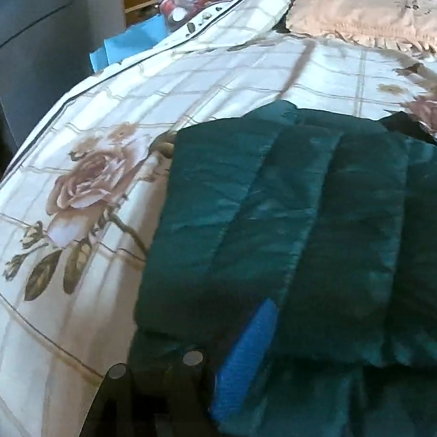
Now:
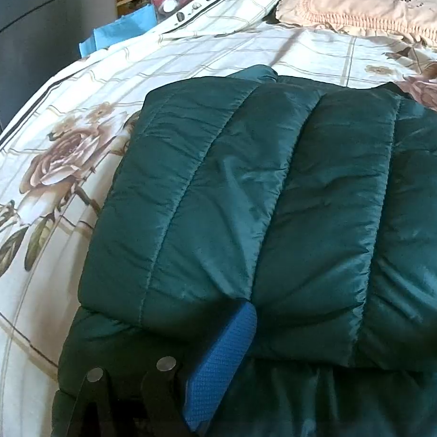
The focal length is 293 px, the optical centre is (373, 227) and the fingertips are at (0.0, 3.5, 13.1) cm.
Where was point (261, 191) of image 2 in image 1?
[295, 227]
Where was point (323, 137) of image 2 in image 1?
[347, 182]
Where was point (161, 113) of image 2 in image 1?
[200, 158]
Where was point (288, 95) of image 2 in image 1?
[312, 139]
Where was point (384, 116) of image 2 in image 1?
[398, 162]
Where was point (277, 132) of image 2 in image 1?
[305, 176]
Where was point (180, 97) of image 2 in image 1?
[214, 142]
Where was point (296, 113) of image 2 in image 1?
[320, 156]
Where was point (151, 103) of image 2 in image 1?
[185, 144]
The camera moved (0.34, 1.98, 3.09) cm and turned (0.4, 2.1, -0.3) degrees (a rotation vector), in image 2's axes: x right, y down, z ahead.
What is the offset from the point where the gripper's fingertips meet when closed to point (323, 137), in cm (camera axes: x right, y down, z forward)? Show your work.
In image 1: (347, 182)
Lens distortion: too large to triangulate
Depth by eye ≈ 14.4 cm
Right of the camera ≈ -2.5 cm
Down from the camera ≈ -4.7 cm
From the fingertips = (right, down, depth) − fingertips = (-2.5, -4.7, 14.4) − (0.0, 3.5, 13.1) = (-2.5, -8.2, 1.3) cm
Between the fingers? no
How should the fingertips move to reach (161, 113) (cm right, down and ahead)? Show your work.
In image 1: (200, 158)
Lens distortion: too large to triangulate
Depth by eye ≈ 13.8 cm
Right of the camera ≈ -13.3 cm
Down from the camera ≈ -7.2 cm
From the fingertips = (right, down, depth) − fingertips = (-13.3, -7.2, 13.8) − (0.0, 3.5, 13.1) = (-13.3, -10.7, 0.7) cm
Between the fingers? no
